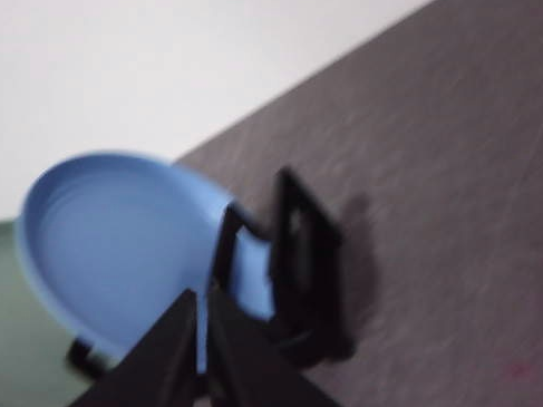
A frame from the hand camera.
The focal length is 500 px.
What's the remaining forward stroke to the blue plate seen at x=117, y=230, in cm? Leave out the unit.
24.2
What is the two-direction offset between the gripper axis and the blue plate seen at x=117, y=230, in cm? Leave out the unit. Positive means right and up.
(-6.3, -10.0)
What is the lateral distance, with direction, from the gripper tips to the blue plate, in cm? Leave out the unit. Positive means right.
-6.3
